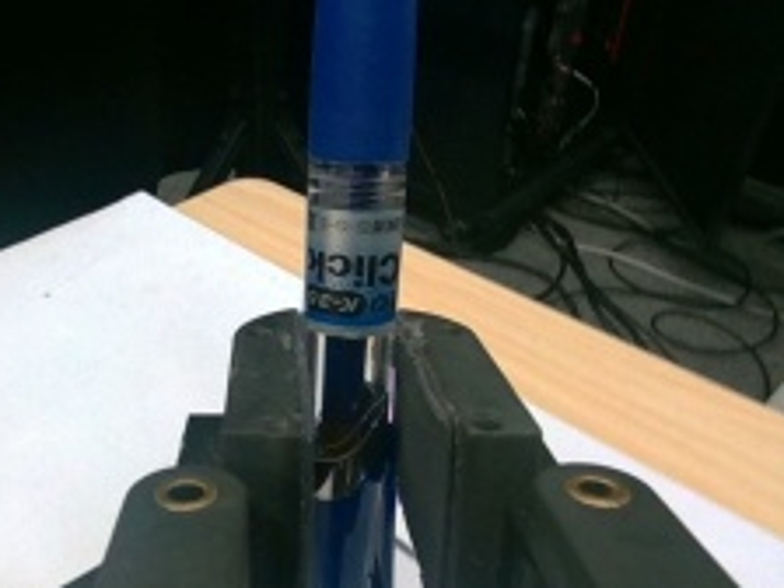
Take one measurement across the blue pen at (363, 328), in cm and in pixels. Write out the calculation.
Physical size ≈ 1.0 cm
Opposite edges: (309, 327), (393, 329)
Size in pixels = √((393 - 309)² + (329 - 327)²) = 84 px
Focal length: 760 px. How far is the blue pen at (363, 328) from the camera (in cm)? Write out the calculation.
Depth = focal length · physical size / size in pixels = 760 · 1.0 / 84 = 9.0 cm
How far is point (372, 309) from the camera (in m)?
0.094
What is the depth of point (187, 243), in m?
0.452
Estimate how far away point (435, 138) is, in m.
1.536
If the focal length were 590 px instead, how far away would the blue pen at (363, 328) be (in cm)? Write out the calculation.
Depth = focal length · physical size / size in pixels = 590 · 1.0 / 84 = 7.0 cm
